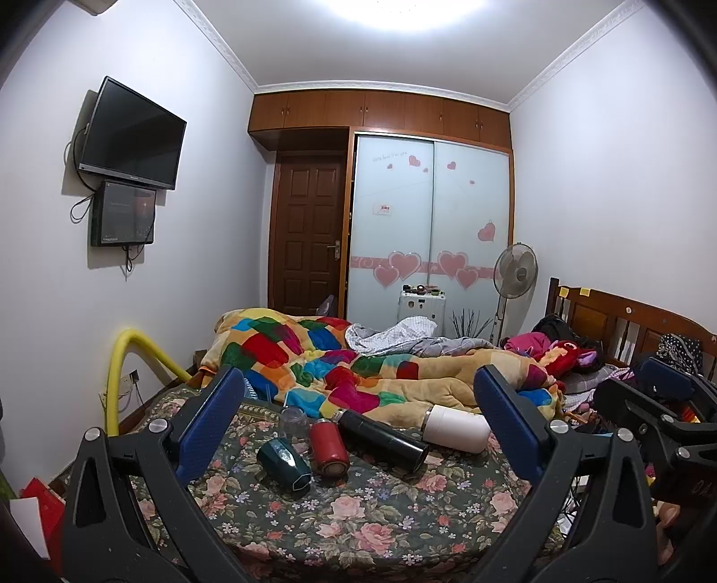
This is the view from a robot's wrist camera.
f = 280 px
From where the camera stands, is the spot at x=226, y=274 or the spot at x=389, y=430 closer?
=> the spot at x=389, y=430
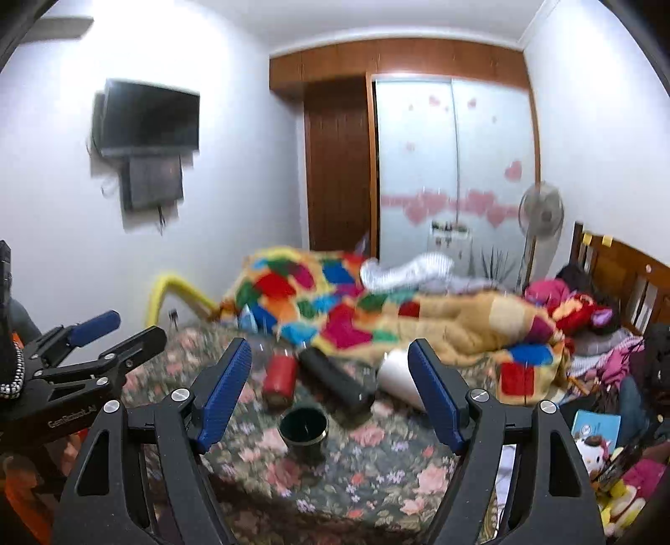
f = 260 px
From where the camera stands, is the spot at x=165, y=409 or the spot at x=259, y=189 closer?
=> the spot at x=165, y=409
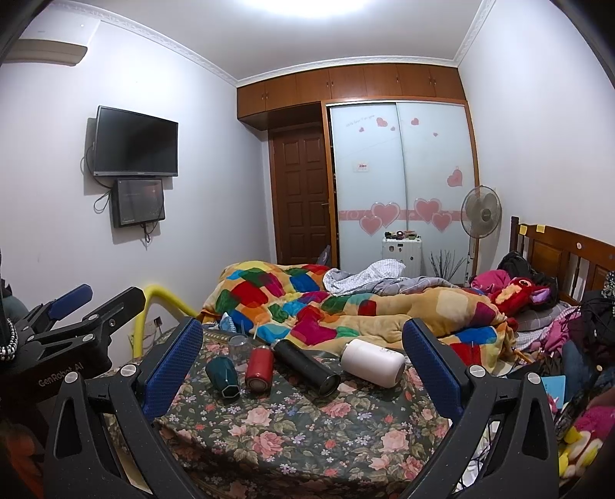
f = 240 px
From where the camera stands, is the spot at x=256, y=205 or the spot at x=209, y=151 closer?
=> the spot at x=209, y=151
